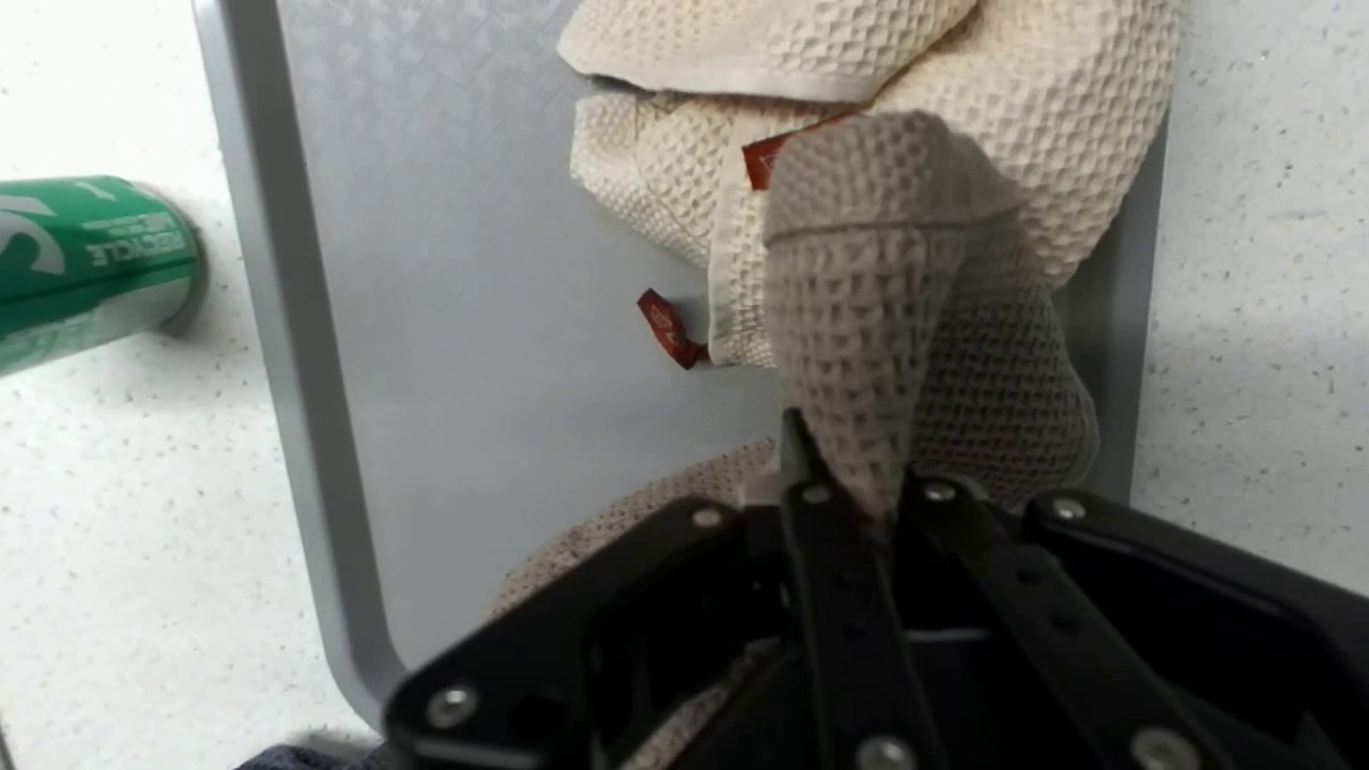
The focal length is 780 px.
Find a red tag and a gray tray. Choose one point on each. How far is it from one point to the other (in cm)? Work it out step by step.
Red tag: pixel (687, 351), depth ≈ 27.5 cm
Gray tray: pixel (487, 404), depth ≈ 29.8 cm
Difference in the image plane ≈ 7.9 cm
Depth difference = 29.8 - 27.5 = 2.3 cm
Total distance = √(difference in the image plane² + depth difference²) = √(7.9² + 2.3²) = 8.2 cm
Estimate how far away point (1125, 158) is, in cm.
18.3
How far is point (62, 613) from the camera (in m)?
0.341
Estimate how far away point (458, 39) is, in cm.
26.4
